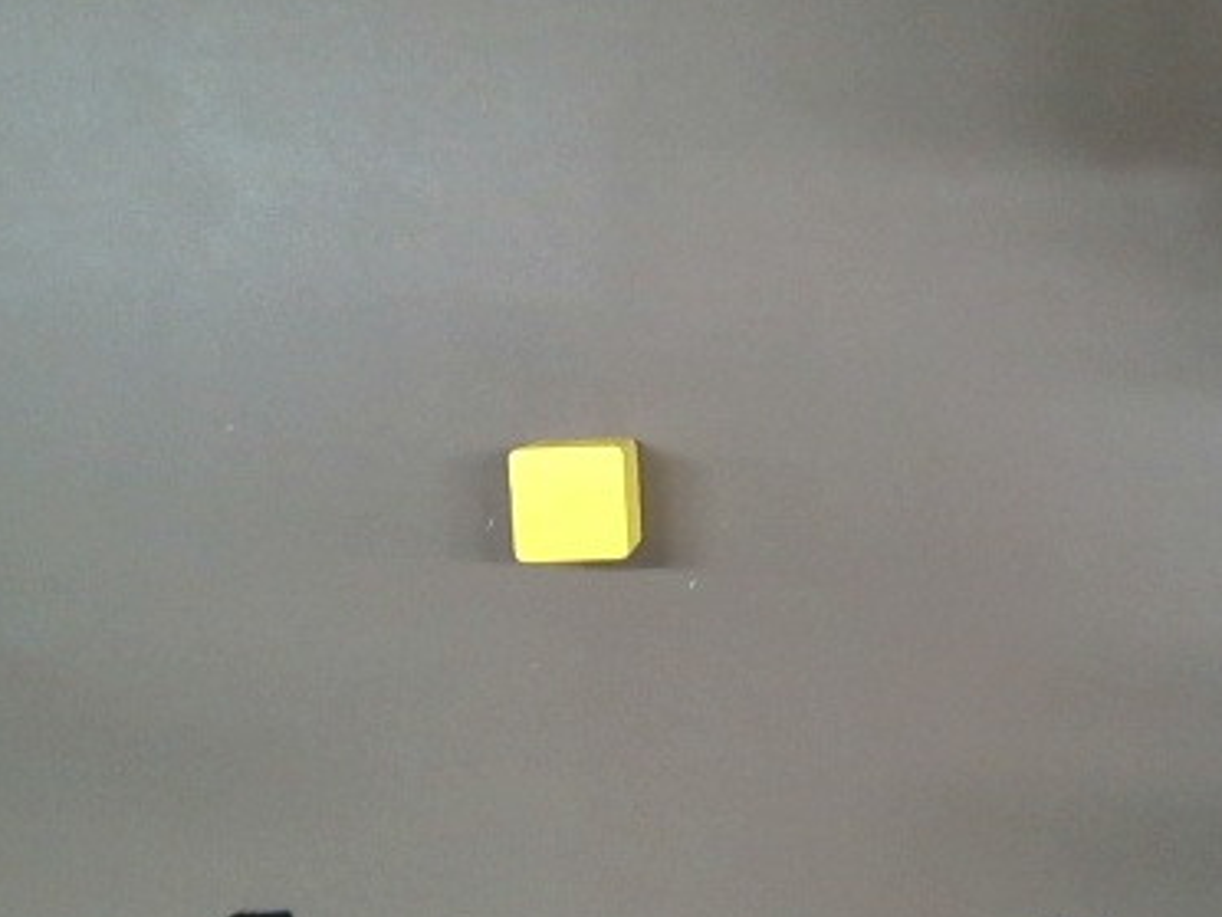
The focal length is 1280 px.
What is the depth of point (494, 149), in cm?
57.6
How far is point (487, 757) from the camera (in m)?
0.610
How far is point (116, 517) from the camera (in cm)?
60.1
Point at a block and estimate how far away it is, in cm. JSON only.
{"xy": [573, 488], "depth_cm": 54.1}
